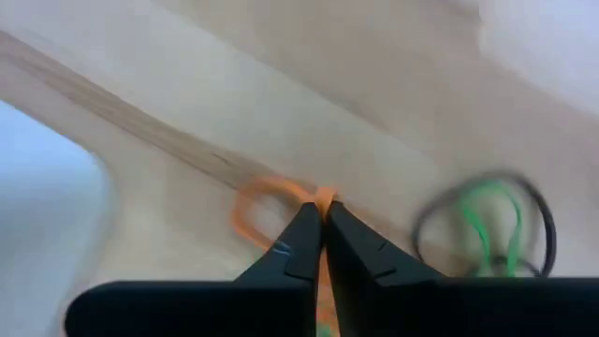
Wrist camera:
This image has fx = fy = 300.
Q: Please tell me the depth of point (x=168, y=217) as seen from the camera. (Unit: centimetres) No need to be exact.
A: 14 centimetres
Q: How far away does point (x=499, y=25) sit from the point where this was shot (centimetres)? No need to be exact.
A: 12 centimetres
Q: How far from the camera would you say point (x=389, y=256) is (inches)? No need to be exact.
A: 3 inches
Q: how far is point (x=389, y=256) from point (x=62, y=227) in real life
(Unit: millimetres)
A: 155 millimetres
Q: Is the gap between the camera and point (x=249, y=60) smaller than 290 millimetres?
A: yes
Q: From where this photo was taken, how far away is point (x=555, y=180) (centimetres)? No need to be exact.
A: 12 centimetres
